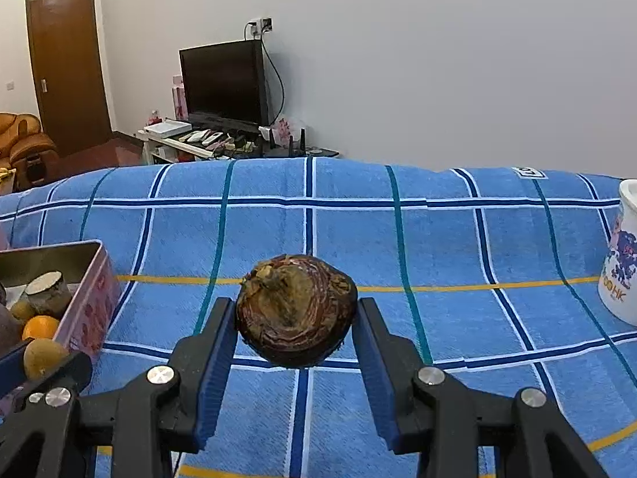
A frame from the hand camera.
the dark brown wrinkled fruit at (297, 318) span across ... 37 millimeters.
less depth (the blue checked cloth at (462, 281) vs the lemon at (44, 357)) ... The lemon.
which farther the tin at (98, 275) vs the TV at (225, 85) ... The TV.
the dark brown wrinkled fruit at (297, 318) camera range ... 104 millimeters.
